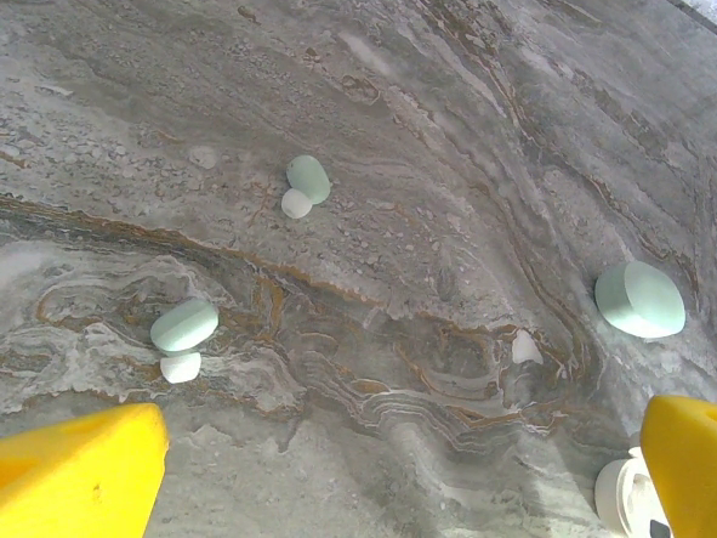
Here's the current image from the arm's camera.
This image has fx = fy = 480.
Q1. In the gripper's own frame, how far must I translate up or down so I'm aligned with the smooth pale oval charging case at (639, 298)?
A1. Move the gripper 0.072 meters down.

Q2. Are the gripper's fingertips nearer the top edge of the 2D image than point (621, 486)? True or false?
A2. True.

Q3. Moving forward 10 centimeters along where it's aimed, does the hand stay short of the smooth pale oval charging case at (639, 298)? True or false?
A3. true

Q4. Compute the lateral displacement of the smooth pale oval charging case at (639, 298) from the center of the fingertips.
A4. Best guess: 0.138 meters to the right.

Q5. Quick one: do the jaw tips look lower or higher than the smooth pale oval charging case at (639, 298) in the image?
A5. The jaw tips are lower in the image.

